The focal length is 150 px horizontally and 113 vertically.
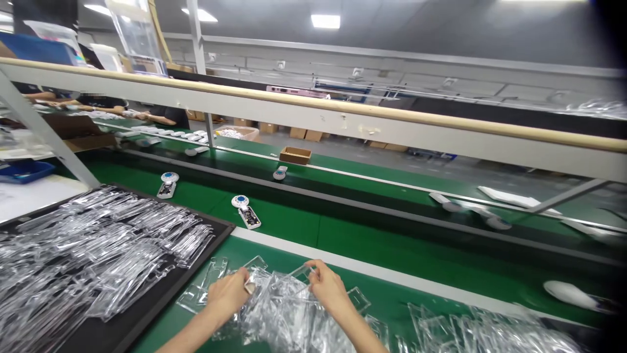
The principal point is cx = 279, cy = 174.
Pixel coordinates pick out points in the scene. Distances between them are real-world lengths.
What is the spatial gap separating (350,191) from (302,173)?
324 mm

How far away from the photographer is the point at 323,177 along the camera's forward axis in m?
0.966

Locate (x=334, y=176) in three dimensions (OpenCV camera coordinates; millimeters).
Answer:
(349, 16, 968)

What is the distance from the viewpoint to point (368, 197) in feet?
2.961

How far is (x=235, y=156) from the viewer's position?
3.845 feet

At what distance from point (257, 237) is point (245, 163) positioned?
28.28 inches

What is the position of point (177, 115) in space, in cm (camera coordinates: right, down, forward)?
(-100.3, -76.2, 149.4)

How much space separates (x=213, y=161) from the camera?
3.877 ft

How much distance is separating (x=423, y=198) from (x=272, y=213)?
3.046ft

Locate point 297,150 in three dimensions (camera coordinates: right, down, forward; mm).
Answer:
(137, -242, 1192)

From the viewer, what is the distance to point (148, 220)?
0.466 metres

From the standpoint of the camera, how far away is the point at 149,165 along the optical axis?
93.6cm

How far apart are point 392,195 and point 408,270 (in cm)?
57.6

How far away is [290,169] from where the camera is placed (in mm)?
998

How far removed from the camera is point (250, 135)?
1.661 metres

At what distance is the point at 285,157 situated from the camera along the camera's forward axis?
3.433 ft
